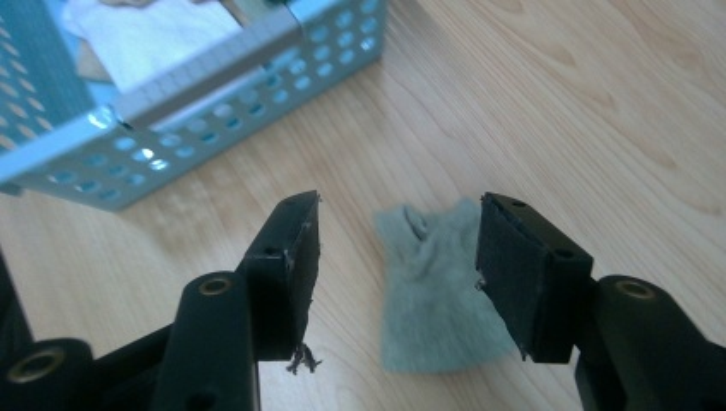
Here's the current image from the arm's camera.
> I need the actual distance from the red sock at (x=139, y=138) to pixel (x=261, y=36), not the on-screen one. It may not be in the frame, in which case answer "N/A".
N/A
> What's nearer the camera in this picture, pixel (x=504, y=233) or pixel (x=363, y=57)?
pixel (x=504, y=233)
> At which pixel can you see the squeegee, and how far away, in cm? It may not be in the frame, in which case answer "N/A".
N/A
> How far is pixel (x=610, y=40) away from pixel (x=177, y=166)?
27.9 cm
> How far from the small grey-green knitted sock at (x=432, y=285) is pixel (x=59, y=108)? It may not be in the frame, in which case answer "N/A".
24.9 cm
